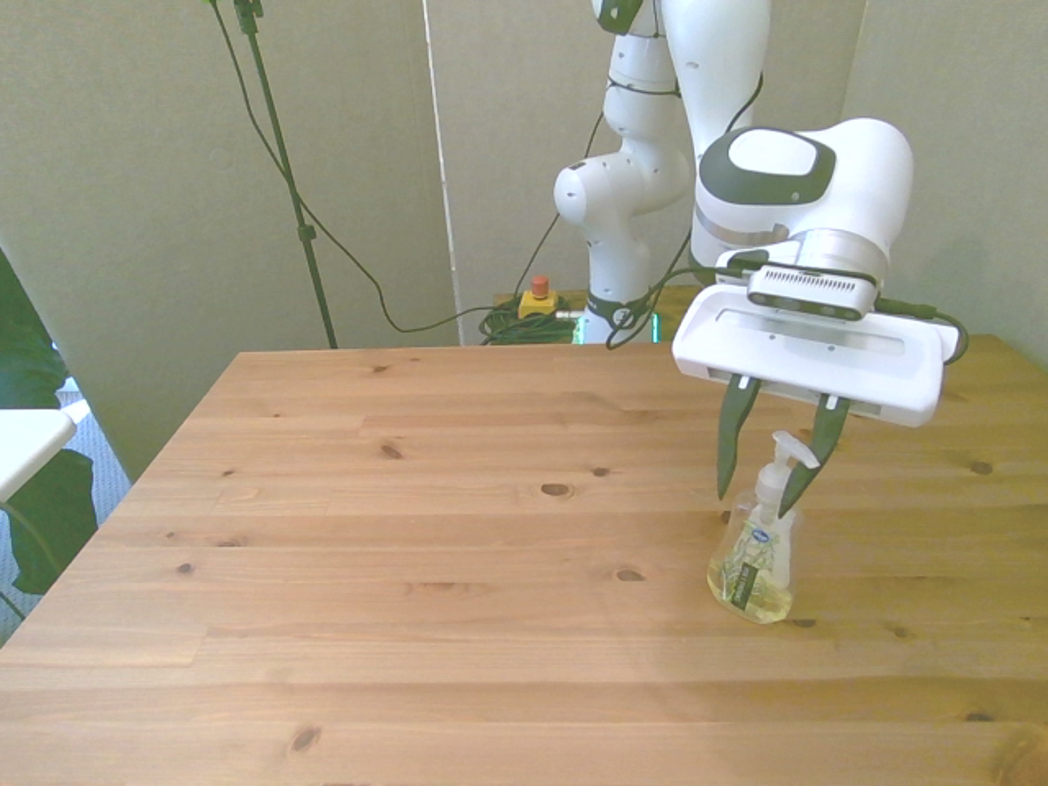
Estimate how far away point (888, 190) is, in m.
0.514
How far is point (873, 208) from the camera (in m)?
0.511
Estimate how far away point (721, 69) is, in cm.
65.6
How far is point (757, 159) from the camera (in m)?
0.530
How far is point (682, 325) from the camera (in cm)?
55.0
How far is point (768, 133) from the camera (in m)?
0.537
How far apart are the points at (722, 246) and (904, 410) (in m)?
0.215
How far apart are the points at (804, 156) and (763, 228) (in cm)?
6.4
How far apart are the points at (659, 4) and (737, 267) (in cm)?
30.7
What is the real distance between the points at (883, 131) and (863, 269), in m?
0.133
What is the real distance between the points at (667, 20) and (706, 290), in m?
0.296
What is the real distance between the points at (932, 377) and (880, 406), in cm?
4.4
